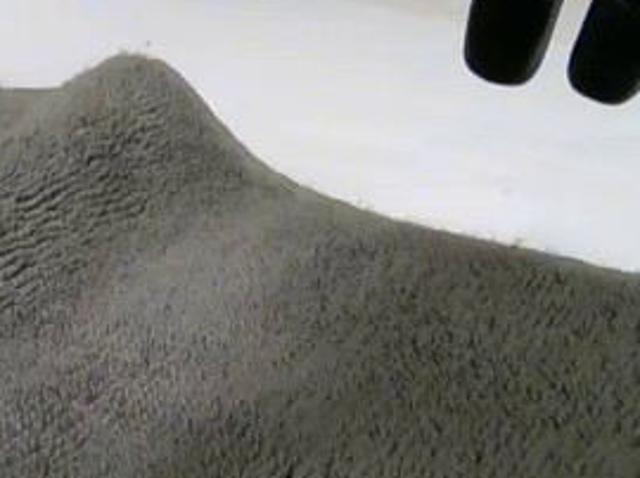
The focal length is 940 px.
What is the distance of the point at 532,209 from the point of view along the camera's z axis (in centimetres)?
31.5

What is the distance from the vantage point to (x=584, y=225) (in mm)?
305

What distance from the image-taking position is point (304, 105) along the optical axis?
0.400 metres

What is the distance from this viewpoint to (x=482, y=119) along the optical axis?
393 mm

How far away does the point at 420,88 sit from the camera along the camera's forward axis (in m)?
0.427

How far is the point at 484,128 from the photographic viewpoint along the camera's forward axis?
1.251ft

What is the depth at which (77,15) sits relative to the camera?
1.750ft

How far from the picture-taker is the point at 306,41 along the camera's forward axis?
494mm

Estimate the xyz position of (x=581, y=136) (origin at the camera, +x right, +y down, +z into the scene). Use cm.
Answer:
(10.0, -3.9, 38.0)

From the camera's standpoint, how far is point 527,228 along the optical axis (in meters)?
0.301
